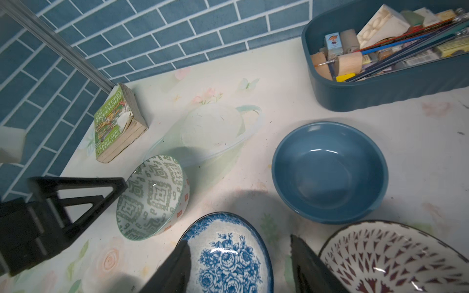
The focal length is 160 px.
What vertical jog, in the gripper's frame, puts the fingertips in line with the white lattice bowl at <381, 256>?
The TCP, moving up or down in gripper coordinates to center on the white lattice bowl at <381, 256>, needs to go 2.6 inches down.
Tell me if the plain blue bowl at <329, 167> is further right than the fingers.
yes
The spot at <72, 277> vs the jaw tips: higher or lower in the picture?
In the picture, the spot at <72, 277> appears lower than the jaw tips.
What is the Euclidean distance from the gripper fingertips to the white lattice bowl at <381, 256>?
Right now, the white lattice bowl at <381, 256> is 6.2 inches from the gripper tips.
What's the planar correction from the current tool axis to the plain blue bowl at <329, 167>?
The alignment correction needed for the plain blue bowl at <329, 167> in the gripper's frame is 5.0 inches right and 1.2 inches down.
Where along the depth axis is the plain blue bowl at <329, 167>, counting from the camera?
The camera is separated from the plain blue bowl at <329, 167> by 8.8 inches.
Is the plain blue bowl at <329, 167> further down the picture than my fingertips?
No.
